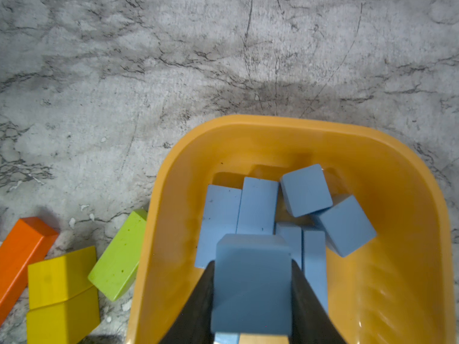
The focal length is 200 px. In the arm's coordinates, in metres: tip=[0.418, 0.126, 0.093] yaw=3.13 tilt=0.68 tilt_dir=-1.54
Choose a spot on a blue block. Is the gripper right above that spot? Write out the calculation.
Blue block: pixel (253, 270)
Where the gripper would land: (253, 273)
Error right in the image ≈ 0.001 m
Error up in the image ≈ 0.006 m
Image right, in the arm's axes = (cos(yaw), sin(yaw)) = (cos(3.13), sin(3.13)) = (-1.000, 0.012)
Image up, in the arm's axes = (-sin(yaw), cos(yaw)) = (-0.012, -1.000)
Move = error right × image right + error up × image up = 0.001 × (-1.000, 0.012) + 0.006 × (-0.012, -1.000) = (-0.001, -0.006) m
New position = tip + move = (0.418, 0.126) + (-0.001, -0.006) = (0.417, 0.120) m
Distance to move = √((-0.001)² + (-0.006)²) = 0.006 m
Lined up (within 0.02 m)? 0.006 < 0.02, so yes
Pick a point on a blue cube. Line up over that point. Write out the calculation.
Blue cube: pixel (259, 199)
Where the gripper would land: (253, 273)
Error right in the image ≈ 0.003 m
Error up in the image ≈ 0.034 m
Image right, in the arm's axes = (cos(yaw), sin(yaw)) = (cos(3.13), sin(3.13)) = (-1.000, 0.012)
Image up, in the arm's axes = (-sin(yaw), cos(yaw)) = (-0.012, -1.000)
Move = error right × image right + error up × image up = 0.003 × (-1.000, 0.012) + 0.034 × (-0.012, -1.000) = (-0.003, -0.034) m
New position = tip + move = (0.418, 0.126) + (-0.003, -0.034) = (0.415, 0.092) m
Distance to move = √((-0.003)² + (-0.034)²) = 0.034 m
Already lined up (within 0.02 m)? 0.034 ≥ 0.02, so no
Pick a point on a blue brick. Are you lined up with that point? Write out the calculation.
Blue brick: pixel (223, 198)
Where the gripper would land: (253, 273)
Error right in the image ≈ -0.027 m
Error up in the image ≈ 0.035 m
Image right, in the arm's axes = (cos(yaw), sin(yaw)) = (cos(3.13), sin(3.13)) = (-1.000, 0.012)
Image up, in the arm's axes = (-sin(yaw), cos(yaw)) = (-0.012, -1.000)
Move = error right × image right + error up × image up = -0.027 × (-1.000, 0.012) + 0.035 × (-0.012, -1.000) = (0.027, -0.035) m
New position = tip + move = (0.418, 0.126) + (0.027, -0.035) = (0.445, 0.091) m
Distance to move = √(0.027² + (-0.035)²) = 0.044 m
Lined up (within 0.02 m)? 0.044 ≥ 0.02, so no
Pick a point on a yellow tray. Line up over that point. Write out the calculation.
Yellow tray: pixel (391, 294)
Where the gripper would land: (253, 273)
Error right in the image ≈ 0.093 m
Error up in the image ≈ -0.026 m
Image right, in the arm's axes = (cos(yaw), sin(yaw)) = (cos(3.13), sin(3.13)) = (-1.000, 0.012)
Image up, in the arm's axes = (-sin(yaw), cos(yaw)) = (-0.012, -1.000)
Move = error right × image right + error up × image up = 0.093 × (-1.000, 0.012) + (-0.026) × (-0.012, -1.000) = (-0.093, 0.027) m
New position = tip + move = (0.418, 0.126) + (-0.093, 0.027) = (0.325, 0.153) m
Distance to move = √((-0.093)² + 0.027²) = 0.097 m
Already lined up (within 0.02 m)? 0.097 ≥ 0.02, so no
